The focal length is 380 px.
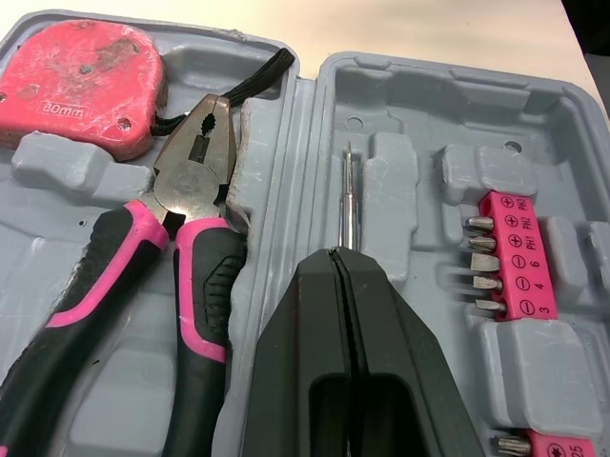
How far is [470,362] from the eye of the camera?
0.116 meters

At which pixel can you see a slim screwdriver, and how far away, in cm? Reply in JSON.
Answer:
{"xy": [350, 195], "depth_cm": 13.3}

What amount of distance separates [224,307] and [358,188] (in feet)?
0.207

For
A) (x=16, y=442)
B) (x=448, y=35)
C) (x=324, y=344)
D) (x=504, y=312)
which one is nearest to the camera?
(x=324, y=344)

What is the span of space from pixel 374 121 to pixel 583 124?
8.7cm

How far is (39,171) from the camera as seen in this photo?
0.127 meters

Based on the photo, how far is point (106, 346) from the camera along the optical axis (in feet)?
0.361

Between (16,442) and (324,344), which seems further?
(16,442)

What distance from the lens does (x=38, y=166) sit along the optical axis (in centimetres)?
12.8

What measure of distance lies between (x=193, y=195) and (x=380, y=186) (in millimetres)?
65

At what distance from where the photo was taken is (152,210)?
121 mm

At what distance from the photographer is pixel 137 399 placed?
10.3cm

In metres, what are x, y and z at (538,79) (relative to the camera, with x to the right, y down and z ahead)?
(0.103, -0.068, 0.160)

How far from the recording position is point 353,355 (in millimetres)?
62

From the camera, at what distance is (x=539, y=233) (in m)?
0.128

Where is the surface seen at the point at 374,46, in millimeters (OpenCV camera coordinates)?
(37, -98, 193)

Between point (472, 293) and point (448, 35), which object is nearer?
point (472, 293)

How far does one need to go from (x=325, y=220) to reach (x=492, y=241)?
58mm

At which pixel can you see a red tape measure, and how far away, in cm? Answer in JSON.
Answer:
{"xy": [81, 86], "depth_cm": 13.9}
